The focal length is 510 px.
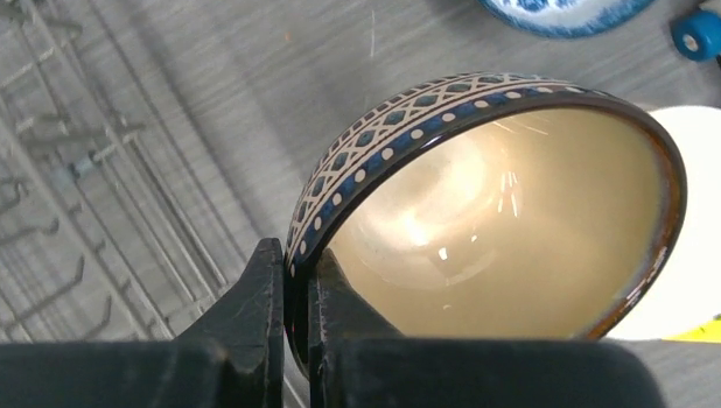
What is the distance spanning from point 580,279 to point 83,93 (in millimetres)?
309

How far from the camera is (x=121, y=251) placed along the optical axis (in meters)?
0.34

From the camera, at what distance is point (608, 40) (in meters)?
0.32

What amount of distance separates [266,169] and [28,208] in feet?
0.57

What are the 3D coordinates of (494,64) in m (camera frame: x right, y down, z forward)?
(0.083, -0.087, 0.324)

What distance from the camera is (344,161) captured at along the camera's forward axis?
12.1cm

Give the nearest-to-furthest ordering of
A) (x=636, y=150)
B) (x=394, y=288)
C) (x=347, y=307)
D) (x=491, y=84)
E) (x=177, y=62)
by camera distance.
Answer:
(x=347, y=307)
(x=491, y=84)
(x=636, y=150)
(x=394, y=288)
(x=177, y=62)

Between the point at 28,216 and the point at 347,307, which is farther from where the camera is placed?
the point at 28,216

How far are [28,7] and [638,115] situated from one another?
35.1 centimetres

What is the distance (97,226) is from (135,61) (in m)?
0.12

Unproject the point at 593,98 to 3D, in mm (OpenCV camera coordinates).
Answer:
(51, -24, 117)

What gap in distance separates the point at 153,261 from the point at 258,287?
269 mm

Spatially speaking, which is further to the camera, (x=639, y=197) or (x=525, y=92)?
(x=639, y=197)

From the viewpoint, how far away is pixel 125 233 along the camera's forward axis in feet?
1.11

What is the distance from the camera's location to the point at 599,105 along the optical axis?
0.12 metres

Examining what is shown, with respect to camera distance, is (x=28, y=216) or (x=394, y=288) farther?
(x=28, y=216)

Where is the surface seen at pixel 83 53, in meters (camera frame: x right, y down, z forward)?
(-0.183, -0.100, 0.314)

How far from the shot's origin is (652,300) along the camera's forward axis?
27.3cm

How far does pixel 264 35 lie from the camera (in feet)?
1.03

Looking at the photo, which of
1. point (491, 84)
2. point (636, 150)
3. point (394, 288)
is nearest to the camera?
point (491, 84)

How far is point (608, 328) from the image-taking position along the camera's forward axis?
0.553ft

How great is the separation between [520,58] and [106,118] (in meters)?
0.27

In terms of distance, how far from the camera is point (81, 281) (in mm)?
344
